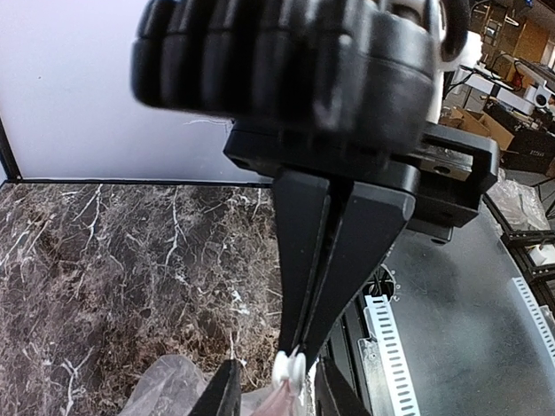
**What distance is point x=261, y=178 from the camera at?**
Roughly 67.2cm.

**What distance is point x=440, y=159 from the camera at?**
Roughly 9.0cm.

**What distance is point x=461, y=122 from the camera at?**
Roughly 275.3cm.

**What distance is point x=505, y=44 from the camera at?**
Roughly 272.6cm.

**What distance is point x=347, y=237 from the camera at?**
Roughly 9.3cm.

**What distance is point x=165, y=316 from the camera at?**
Roughly 38.9cm.

